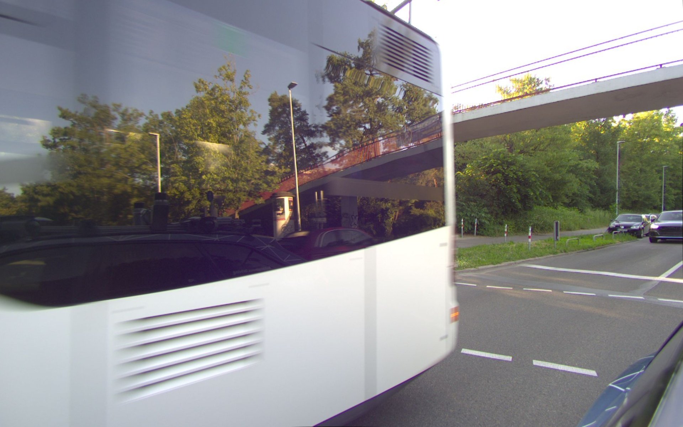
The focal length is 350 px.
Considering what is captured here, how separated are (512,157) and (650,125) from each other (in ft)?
132

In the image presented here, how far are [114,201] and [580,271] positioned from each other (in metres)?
10.5

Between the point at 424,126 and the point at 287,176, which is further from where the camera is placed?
the point at 424,126

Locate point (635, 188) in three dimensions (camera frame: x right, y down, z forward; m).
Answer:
(38.77, -2.68, 45.92)

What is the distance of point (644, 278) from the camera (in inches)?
311

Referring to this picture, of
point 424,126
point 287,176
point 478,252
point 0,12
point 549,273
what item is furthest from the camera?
point 478,252

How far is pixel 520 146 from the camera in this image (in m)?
25.8

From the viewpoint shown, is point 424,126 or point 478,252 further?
point 478,252

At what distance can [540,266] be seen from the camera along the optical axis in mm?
9877

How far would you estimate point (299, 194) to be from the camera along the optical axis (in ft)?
5.88

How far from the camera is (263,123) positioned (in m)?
1.78

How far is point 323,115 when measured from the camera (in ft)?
9.72

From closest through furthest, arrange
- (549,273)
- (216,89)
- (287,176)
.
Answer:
(216,89)
(287,176)
(549,273)

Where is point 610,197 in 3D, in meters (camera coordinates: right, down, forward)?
(27.90, -1.16, 36.03)

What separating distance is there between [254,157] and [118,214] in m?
0.60

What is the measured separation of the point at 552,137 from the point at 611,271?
16254 mm

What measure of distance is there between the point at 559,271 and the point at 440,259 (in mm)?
2899

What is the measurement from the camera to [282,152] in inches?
69.6

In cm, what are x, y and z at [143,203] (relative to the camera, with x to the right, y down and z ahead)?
(-79, -3, 144)

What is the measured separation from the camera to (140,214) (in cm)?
135

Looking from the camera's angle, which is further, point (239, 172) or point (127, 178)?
point (239, 172)

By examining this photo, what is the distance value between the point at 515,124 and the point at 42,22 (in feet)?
58.7

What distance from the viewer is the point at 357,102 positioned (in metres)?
2.04
